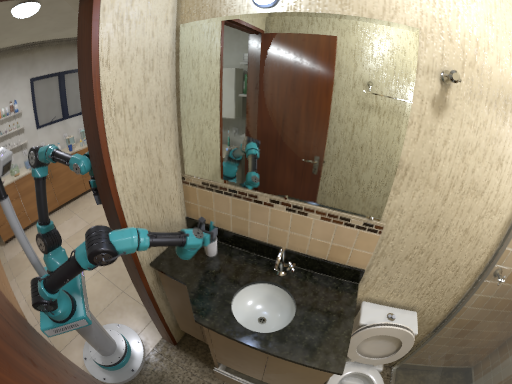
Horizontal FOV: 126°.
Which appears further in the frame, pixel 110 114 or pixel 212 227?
pixel 212 227

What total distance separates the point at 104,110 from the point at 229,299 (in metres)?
0.899

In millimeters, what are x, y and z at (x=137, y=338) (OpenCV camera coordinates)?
(-913, 1129, 1378)

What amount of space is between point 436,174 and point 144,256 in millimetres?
1323

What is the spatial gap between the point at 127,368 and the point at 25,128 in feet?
11.955

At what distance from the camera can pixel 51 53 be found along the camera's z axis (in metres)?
2.202

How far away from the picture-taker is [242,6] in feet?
2.269

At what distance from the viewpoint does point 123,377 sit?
3.499 ft

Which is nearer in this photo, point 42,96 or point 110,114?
point 110,114

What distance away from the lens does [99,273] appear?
193.1 cm

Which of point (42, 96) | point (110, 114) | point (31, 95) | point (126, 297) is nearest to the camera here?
point (110, 114)

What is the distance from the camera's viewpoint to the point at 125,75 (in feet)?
2.287

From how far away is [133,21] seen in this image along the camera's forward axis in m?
0.624

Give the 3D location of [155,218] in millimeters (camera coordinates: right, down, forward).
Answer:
(-492, 130, 1061)

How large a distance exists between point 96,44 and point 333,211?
1092 millimetres

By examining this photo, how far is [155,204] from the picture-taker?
3.421 ft

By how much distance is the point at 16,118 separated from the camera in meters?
2.028

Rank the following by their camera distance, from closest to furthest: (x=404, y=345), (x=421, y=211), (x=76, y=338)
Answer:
(x=421, y=211), (x=404, y=345), (x=76, y=338)

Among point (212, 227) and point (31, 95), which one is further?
point (31, 95)

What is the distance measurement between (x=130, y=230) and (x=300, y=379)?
0.956m

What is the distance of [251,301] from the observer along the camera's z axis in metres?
1.034

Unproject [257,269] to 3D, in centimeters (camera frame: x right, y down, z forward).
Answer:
(0.7, 37.8, 109.0)

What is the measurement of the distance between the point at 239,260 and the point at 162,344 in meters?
1.075
